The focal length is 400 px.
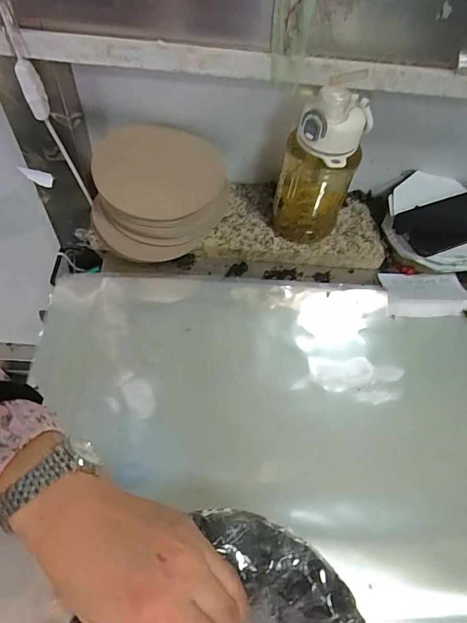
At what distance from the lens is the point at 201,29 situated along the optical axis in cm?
40.1

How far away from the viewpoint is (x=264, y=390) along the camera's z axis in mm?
449

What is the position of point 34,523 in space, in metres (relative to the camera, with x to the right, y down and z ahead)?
(-0.114, 0.122, 0.229)

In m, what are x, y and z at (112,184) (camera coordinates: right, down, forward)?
(-0.138, -0.144, 0.452)

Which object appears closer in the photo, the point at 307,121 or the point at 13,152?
the point at 307,121

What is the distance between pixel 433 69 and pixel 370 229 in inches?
8.37

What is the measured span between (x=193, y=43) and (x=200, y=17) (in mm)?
24

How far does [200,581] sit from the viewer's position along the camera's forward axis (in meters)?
0.22

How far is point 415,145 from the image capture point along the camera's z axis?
1.849 ft

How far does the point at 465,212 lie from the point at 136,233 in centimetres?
48.9

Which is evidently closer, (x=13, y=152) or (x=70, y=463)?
(x=70, y=463)

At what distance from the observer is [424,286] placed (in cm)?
55.3

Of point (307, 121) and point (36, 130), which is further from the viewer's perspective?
point (36, 130)

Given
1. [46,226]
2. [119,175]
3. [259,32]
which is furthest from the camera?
[46,226]

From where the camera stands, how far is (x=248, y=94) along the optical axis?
1.627 feet

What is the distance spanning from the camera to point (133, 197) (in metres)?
0.45

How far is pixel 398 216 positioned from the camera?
0.55 metres

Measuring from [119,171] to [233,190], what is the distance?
19.2cm

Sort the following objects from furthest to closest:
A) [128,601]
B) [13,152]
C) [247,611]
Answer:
1. [13,152]
2. [247,611]
3. [128,601]

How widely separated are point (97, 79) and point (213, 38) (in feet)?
0.52

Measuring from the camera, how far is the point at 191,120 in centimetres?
53.7

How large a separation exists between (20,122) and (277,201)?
331 mm

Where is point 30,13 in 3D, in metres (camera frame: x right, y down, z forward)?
(-0.205, -0.300, 0.402)
